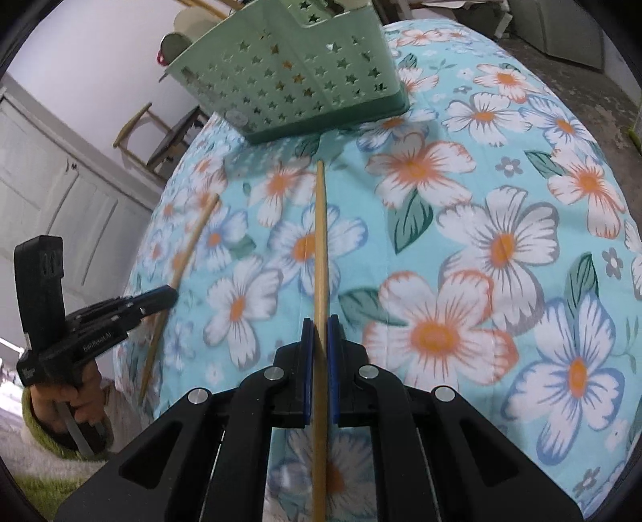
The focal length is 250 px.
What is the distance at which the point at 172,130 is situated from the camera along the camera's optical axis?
118.9cm

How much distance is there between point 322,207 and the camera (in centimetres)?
15.7

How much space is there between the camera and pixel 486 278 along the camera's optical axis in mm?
95

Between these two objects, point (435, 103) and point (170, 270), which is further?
point (170, 270)

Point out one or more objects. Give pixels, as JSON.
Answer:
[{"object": "white wall", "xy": [96, 52]}, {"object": "green sleeve cuff", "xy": [43, 433]}]

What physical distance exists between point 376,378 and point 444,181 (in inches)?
4.47

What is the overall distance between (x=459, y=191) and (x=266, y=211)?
13.6 cm

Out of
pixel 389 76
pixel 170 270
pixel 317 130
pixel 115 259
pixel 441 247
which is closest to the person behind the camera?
pixel 441 247

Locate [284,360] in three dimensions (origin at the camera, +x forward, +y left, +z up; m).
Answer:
(0.088, 0.013, -0.036)

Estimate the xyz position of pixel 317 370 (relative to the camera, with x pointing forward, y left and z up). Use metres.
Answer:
(0.115, 0.000, -0.052)

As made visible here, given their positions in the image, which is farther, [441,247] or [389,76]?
[389,76]

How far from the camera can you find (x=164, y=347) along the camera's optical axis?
0.18m

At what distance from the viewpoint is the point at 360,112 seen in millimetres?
179

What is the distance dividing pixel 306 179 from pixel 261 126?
0.10 m

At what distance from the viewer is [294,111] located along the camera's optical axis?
0.19m

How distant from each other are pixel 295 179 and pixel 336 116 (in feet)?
0.23

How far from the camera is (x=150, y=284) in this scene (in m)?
0.24

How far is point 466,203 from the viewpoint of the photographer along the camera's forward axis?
112 millimetres
